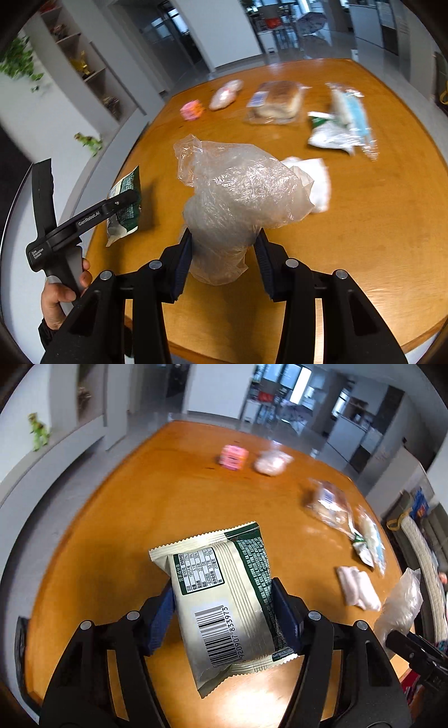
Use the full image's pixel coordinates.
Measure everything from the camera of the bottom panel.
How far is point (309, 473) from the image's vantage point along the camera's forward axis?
41.4 cm

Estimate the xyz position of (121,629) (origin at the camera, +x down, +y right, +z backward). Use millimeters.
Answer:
(39, -47, -62)

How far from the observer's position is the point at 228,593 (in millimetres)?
103

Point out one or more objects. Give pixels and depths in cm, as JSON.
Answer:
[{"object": "round wooden table", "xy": [111, 537], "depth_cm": 18.0}]

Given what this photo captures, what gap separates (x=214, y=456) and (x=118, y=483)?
0.671 feet

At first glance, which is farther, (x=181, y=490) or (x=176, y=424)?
(x=176, y=424)

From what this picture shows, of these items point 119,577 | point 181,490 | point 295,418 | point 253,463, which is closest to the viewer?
point 119,577

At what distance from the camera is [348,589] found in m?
0.212

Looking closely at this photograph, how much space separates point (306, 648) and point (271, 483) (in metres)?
0.322

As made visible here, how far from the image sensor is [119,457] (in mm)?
967

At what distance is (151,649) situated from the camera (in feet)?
0.208

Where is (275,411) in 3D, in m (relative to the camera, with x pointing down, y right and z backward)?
(-2.441, 0.933, -2.359)

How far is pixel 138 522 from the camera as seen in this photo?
202mm

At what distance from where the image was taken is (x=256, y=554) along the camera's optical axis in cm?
11.8

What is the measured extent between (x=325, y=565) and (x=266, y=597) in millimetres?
189

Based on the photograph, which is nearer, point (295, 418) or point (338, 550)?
point (338, 550)

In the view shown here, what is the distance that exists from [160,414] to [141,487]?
2274 millimetres

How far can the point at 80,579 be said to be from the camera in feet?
0.459
